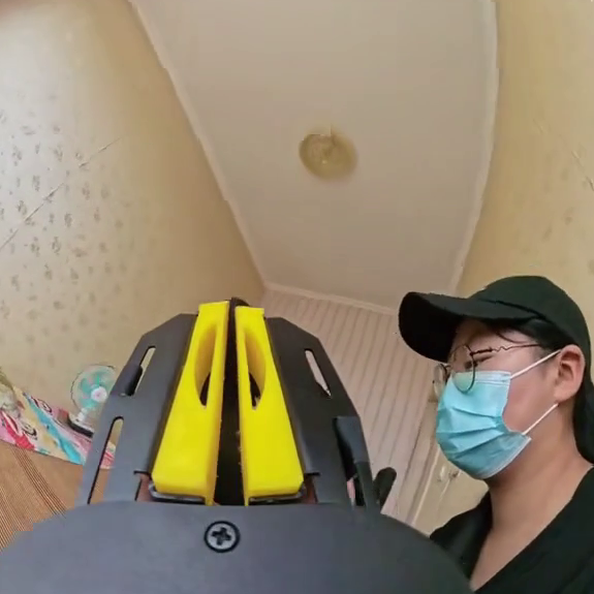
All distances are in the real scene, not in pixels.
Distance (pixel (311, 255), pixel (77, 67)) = 126.4 inches
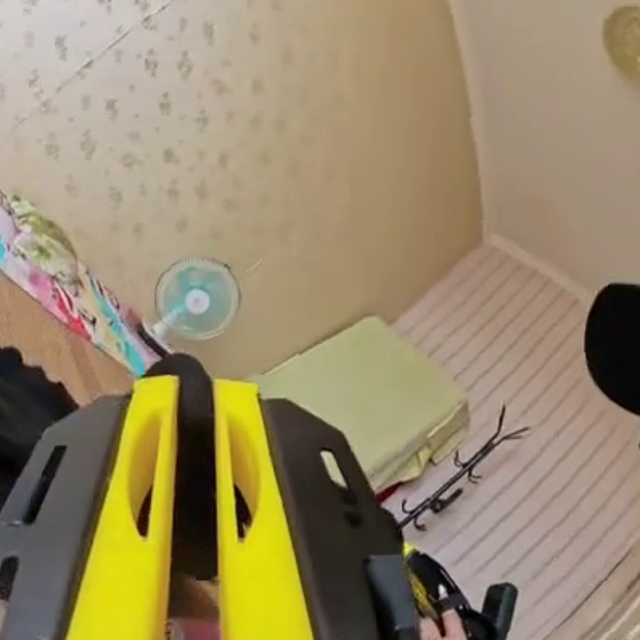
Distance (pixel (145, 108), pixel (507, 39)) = 91.1 inches
